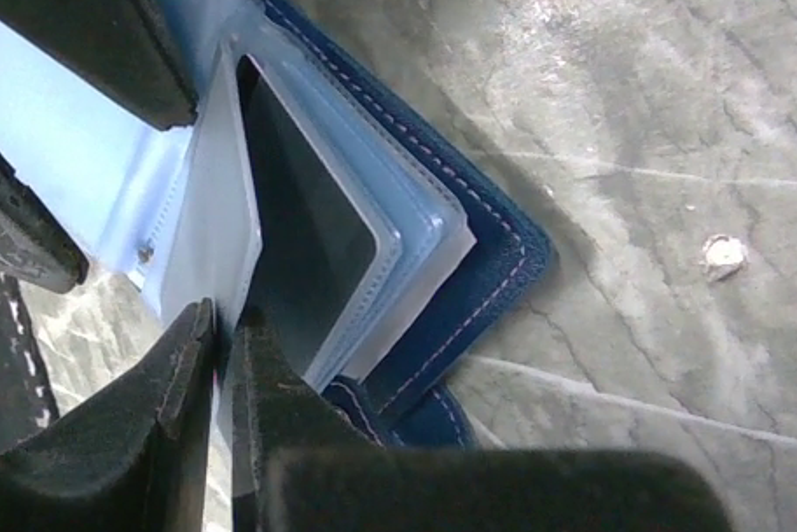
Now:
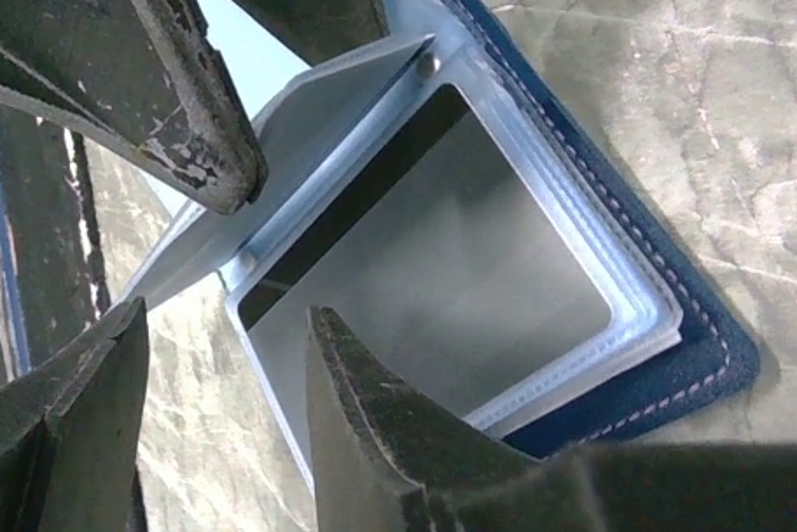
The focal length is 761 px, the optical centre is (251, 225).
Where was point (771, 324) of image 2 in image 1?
[520, 195]
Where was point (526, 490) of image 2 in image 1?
on the gripper
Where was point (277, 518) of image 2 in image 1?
hidden
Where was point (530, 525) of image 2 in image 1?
on the gripper
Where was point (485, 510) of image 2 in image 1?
on the gripper
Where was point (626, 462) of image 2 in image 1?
on the gripper
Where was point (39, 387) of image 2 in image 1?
on the gripper
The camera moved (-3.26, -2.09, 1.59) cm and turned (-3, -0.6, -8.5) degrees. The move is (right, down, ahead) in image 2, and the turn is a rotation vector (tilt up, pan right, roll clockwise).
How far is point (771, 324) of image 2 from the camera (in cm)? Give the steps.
Match in image 1: (520, 195)
Lens distortion: small
Corrected for the turn = (520, 195) rotated by (3, 0.6, 8.5) degrees = (534, 196)
Shift in x = 534 - 771 = -237 px
Pixels from centre = 534 - 251 = 283 px
Depth = (focal length · move right - pixels from centre · move ahead) / shift = (761 · (-3.26) - 283 · 1.59) / (-237) = (-2480.86 - 449.97) / (-237) = -2930.83 / (-237) = 12.4 cm
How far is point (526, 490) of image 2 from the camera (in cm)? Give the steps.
Match in image 1: it moves with the camera, so can't triangulate
Depth by eye ≈ 3.8 cm
